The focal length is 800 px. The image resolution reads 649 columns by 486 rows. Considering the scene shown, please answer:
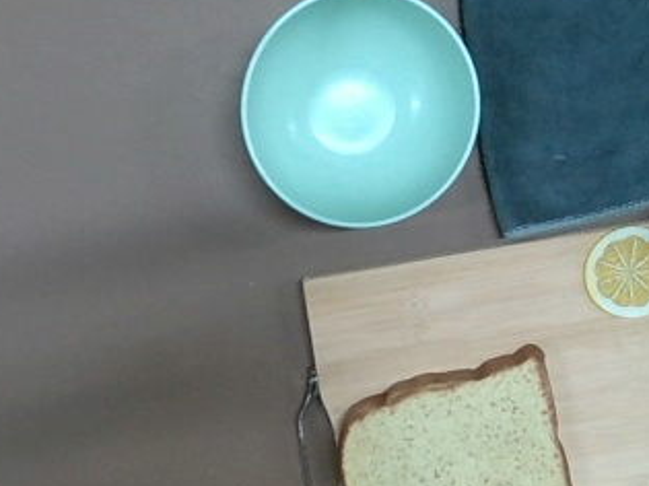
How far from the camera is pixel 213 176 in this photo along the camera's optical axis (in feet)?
1.655

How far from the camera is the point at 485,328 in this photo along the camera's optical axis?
51.9cm

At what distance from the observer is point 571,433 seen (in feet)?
1.748

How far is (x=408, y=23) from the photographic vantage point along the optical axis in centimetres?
46.2

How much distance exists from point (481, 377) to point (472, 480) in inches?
2.72

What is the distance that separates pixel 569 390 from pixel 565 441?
36 mm

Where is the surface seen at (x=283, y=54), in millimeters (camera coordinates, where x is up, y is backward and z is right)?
(109, -466, -25)

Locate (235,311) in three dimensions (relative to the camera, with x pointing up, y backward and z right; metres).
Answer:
(-0.045, -0.517, -0.058)

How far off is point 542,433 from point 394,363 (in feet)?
0.346

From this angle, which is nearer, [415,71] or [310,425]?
[415,71]

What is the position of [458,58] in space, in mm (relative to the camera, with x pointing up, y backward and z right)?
(103, -457, 74)

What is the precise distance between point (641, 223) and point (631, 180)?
0.028 meters

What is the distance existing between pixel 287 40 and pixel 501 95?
5.51 inches

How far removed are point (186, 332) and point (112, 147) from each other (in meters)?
0.128

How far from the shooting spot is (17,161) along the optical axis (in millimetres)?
495

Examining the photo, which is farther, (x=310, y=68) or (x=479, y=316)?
(x=479, y=316)

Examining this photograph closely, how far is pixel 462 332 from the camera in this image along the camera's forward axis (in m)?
0.519

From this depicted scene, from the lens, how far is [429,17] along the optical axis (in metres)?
0.452

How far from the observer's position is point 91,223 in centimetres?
50.3

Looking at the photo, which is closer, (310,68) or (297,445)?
(310,68)

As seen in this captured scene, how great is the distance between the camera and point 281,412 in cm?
52.8
